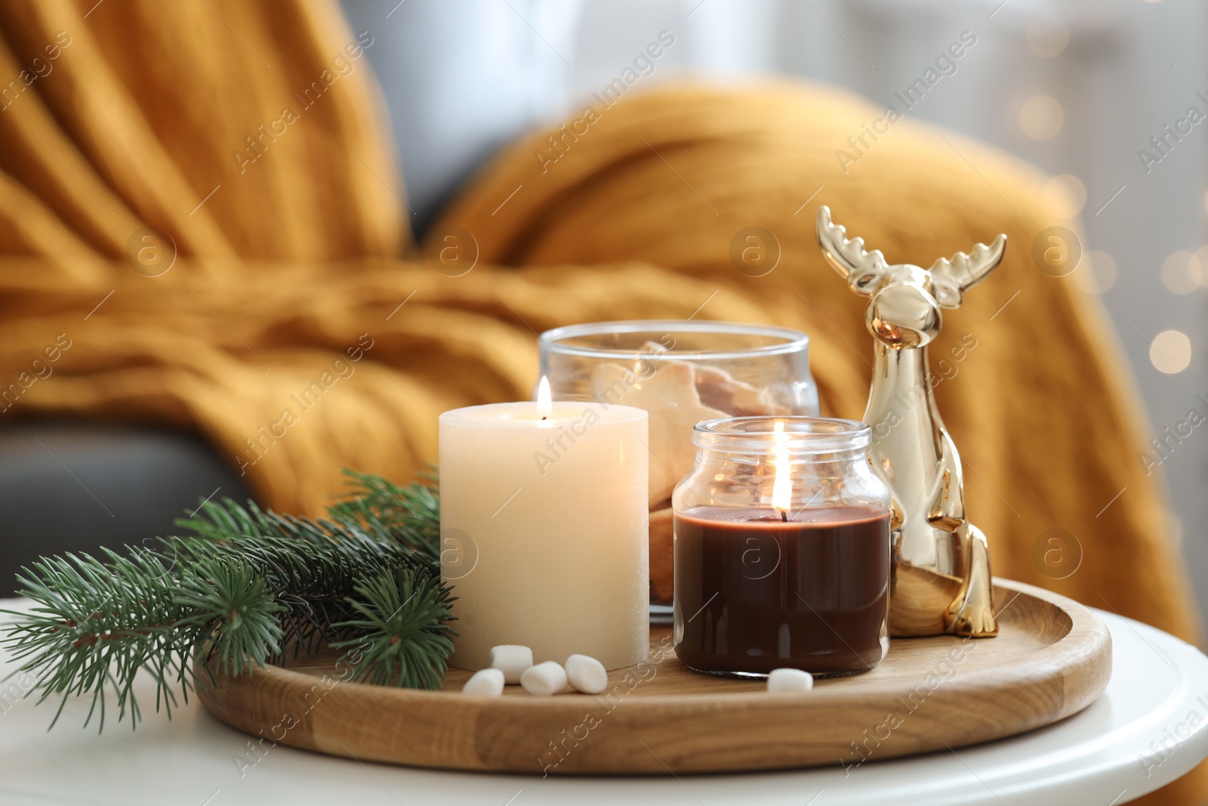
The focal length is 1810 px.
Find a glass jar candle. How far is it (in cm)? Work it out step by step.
Position in the image: (781, 548)
Endpoints: (778, 666), (783, 417)
Span in pixels = sqrt((783 - 778)**2 + (666 - 417)**2) = 249 px
True span ~ 8.6 cm
Depth = focal length * true span / span in pixels = 1810 * 8.6 / 249 = 62.5 cm
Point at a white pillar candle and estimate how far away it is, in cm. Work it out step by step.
Position in the image: (546, 529)
Endpoints: (531, 404), (561, 662)
Span in pixels = sqrt((561 - 531)**2 + (662 - 404)**2) = 260 px
True span ~ 9.2 cm
Depth = focal length * true span / span in pixels = 1810 * 9.2 / 260 = 64.0 cm
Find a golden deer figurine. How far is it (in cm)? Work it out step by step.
Position in the image: (917, 435)
Endpoints: (827, 207), (946, 631)
Span in pixels = sqrt((946 - 827)**2 + (631 - 207)**2) = 440 px
True span ~ 16.9 cm
Depth = focal length * true span / span in pixels = 1810 * 16.9 / 440 = 69.5 cm
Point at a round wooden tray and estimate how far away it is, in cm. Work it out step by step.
Position in the image: (698, 703)
Endpoints: (220, 718), (1104, 682)
Span in pixels = sqrt((1104 - 220)**2 + (718 - 682)**2) = 885 px
True span ~ 28.0 cm
Depth = focal length * true span / span in pixels = 1810 * 28.0 / 885 = 57.3 cm
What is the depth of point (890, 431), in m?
0.701
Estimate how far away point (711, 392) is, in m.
0.702
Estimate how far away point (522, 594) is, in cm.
63.6
